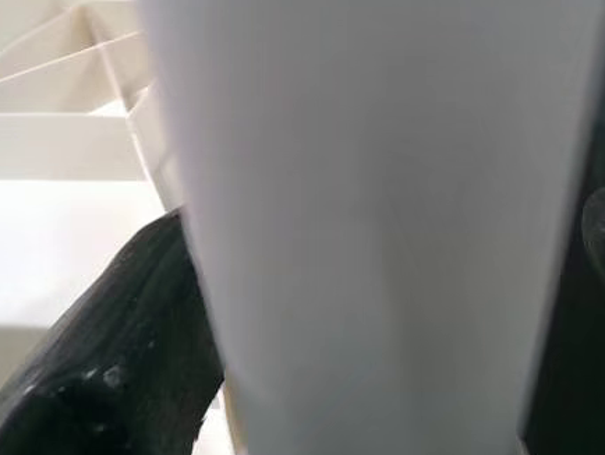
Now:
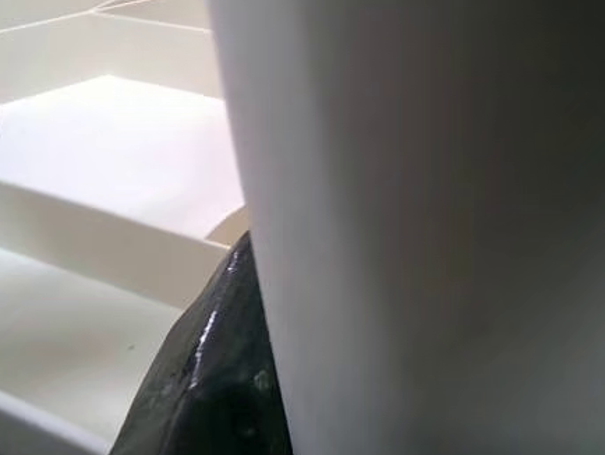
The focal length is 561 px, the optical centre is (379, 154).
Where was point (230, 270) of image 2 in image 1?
on the gripper
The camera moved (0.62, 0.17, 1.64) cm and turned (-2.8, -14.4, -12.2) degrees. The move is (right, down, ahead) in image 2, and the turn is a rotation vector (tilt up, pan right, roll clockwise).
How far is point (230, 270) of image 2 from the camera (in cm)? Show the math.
In image 1: it moves with the camera, so can't triangulate
Estimated depth ~ 6.8 cm
